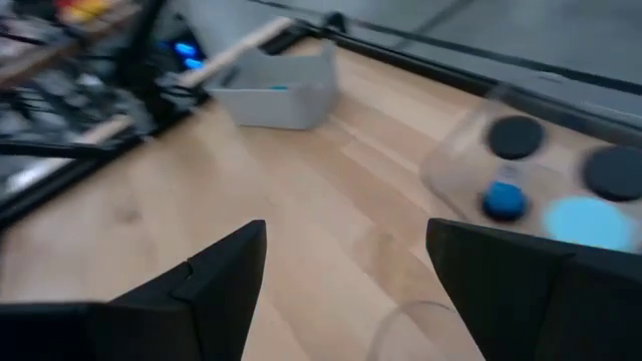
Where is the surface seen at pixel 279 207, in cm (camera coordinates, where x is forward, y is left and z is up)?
(43.0, 5.3, -3.7)

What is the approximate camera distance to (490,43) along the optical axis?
1973mm

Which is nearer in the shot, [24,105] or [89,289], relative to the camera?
[89,289]

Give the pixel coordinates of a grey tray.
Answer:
[276, 84]

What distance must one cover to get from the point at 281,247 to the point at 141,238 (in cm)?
22.5

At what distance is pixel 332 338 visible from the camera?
0.991 feet

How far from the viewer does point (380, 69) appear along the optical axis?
573mm

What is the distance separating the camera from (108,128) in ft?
2.40

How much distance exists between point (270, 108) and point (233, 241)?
1.447ft

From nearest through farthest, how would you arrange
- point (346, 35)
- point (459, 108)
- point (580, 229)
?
point (580, 229) < point (459, 108) < point (346, 35)

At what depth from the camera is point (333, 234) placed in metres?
0.38

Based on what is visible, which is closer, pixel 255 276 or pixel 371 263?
pixel 255 276

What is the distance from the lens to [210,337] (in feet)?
0.22

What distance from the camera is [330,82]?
529 mm

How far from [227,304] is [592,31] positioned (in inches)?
95.14

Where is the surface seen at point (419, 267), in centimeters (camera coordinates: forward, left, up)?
(32.3, -9.9, -8.7)

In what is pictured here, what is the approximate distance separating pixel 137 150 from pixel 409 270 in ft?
1.84

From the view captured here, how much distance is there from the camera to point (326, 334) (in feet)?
1.00
